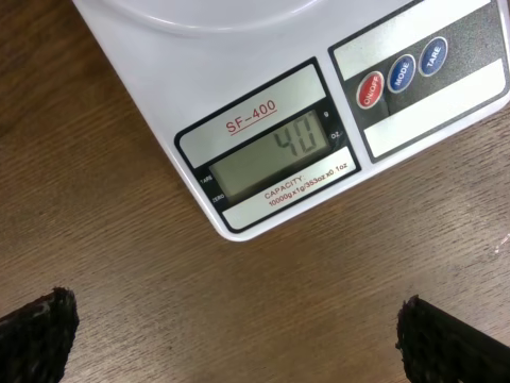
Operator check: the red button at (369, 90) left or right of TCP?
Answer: Right
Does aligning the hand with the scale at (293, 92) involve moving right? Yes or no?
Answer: Yes
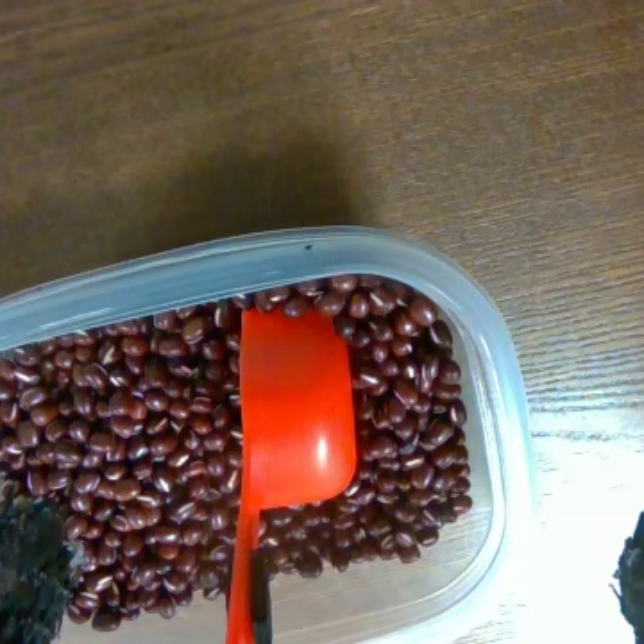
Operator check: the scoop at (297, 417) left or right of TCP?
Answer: Left
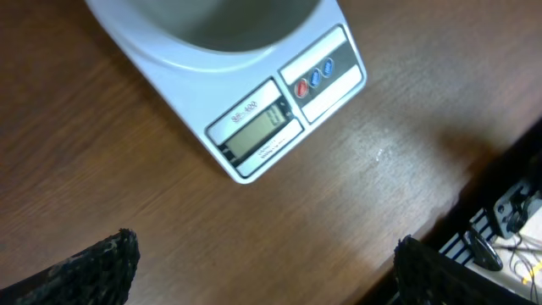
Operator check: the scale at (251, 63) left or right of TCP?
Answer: Left
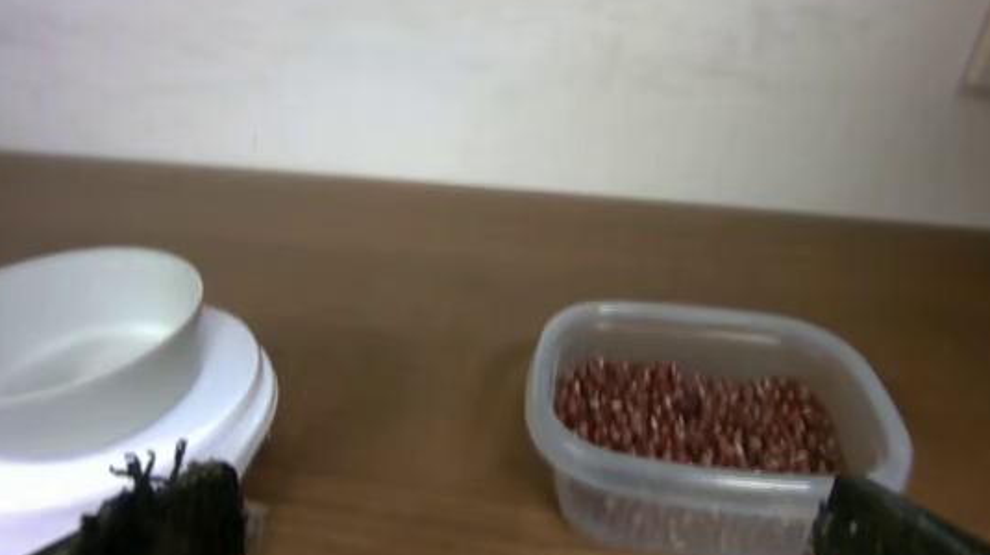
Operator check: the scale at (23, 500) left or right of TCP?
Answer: Left
